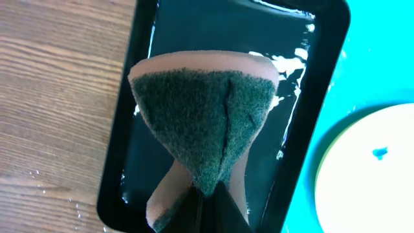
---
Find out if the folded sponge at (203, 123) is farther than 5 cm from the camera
Yes
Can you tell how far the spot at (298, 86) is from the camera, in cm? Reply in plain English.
It's 22.5 cm away.
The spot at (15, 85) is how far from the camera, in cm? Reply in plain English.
Depth: 23.7 cm.
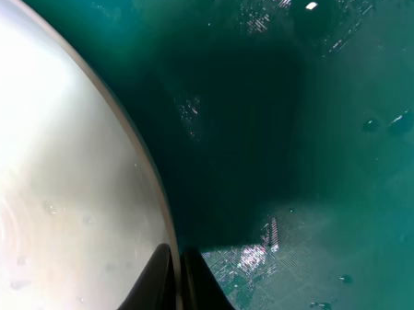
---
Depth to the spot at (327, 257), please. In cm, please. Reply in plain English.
It's roughly 9.8 cm from the lens.
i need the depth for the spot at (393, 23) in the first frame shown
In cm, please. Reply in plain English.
Looks like 21.6 cm.
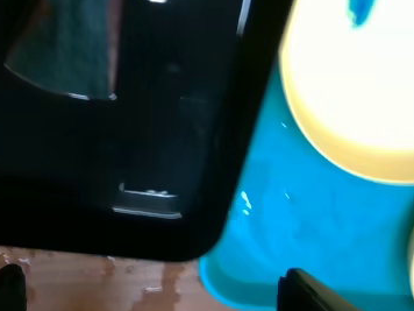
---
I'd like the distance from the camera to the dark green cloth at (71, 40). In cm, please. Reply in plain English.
17.0 cm, roughly.
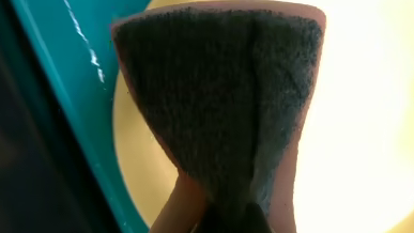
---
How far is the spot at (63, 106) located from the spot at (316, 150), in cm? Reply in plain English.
About 12.5 cm, straight-line.
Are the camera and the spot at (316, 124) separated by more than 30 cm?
No
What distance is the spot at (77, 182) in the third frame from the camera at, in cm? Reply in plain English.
Around 22.9 cm.
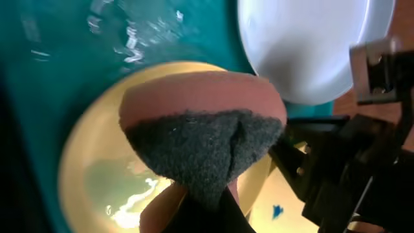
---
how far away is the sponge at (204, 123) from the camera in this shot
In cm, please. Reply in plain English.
6.3 cm, roughly.
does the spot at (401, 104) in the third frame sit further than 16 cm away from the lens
Yes
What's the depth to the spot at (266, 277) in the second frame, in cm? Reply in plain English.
Its depth is about 10.3 cm.
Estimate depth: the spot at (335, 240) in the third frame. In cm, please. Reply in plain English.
Looks like 28.8 cm.
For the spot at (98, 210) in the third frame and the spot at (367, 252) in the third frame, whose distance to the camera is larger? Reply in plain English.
Looks like the spot at (367, 252) in the third frame.
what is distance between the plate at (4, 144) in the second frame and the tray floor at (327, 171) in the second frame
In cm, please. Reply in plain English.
10.3 cm
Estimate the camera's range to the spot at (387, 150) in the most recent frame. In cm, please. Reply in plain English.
The spot at (387, 150) in the most recent frame sits about 13.7 cm away.
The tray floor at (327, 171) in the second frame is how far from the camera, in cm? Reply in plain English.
I'd estimate 8.9 cm.
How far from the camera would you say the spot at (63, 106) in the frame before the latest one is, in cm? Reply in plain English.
About 16.6 cm.
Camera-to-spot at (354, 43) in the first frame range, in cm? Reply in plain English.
Roughly 21.9 cm from the viewpoint.
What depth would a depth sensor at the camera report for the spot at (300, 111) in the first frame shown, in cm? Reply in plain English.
22.5 cm or so.
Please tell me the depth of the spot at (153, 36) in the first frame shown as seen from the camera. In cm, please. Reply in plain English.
It's 22.2 cm away.
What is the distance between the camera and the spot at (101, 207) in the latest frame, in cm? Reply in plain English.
17.4 cm, roughly.
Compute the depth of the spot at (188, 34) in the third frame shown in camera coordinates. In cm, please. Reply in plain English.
20.0 cm from the camera.
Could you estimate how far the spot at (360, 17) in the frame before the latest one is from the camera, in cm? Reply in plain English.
Roughly 15.4 cm from the viewpoint.
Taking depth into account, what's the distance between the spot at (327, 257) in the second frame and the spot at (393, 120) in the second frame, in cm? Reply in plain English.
About 4.5 cm.
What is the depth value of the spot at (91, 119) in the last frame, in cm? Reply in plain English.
Around 15.5 cm.
